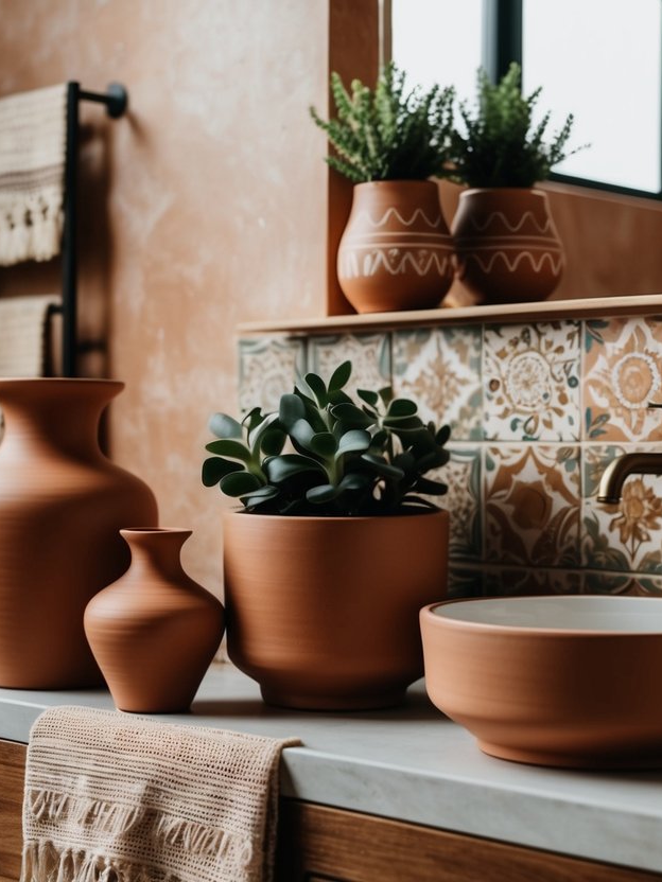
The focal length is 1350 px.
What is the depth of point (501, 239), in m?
1.525
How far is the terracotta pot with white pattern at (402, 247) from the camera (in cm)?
150.6
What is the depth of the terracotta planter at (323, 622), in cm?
126.5
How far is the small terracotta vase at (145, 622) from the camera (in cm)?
125.8
